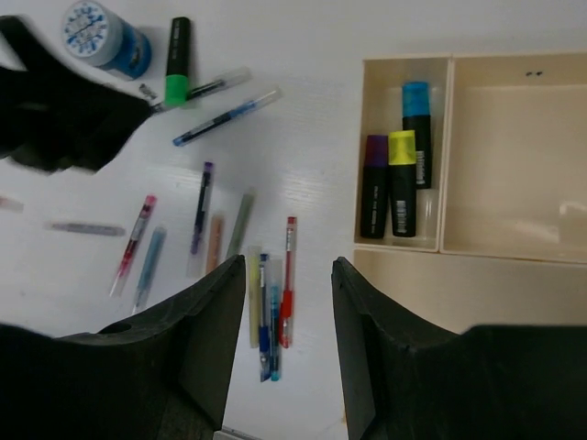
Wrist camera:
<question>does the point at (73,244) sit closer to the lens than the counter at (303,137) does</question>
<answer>no</answer>
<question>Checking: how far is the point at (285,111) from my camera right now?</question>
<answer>16in</answer>
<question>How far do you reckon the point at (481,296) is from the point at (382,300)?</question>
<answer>12in</answer>
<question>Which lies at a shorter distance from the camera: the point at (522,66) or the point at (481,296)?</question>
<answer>the point at (522,66)</answer>
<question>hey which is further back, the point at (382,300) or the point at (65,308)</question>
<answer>the point at (65,308)</answer>
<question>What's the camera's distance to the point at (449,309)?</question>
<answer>15in</answer>
